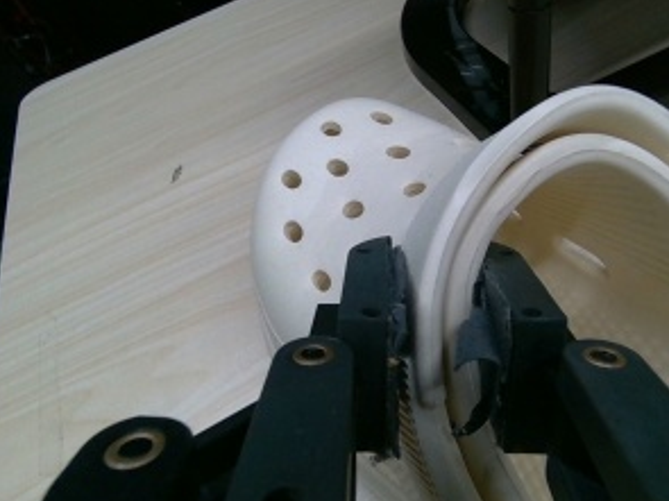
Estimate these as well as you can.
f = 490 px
The distance between the lens and the spot at (513, 438) is 3.0 inches.
The segment joining the spot at (513, 438) and the spot at (5, 71) has a length of 60.6 inches.
The camera depth at the spot at (475, 350) is 3.2 inches.
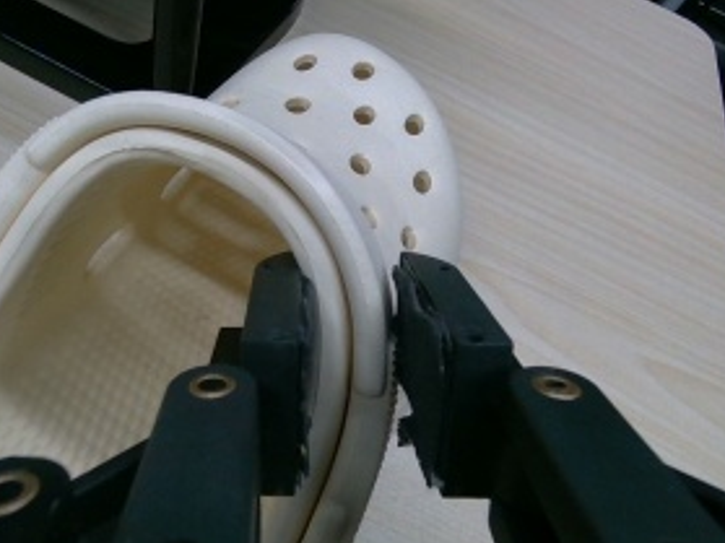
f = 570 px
The distance between the lens and the spot at (479, 71) is 12.8 inches.
The segment joining the spot at (479, 466) and the spot at (622, 224) has a length of 9.6 inches.
The camera depth at the spot at (622, 224) is 11.5 inches.
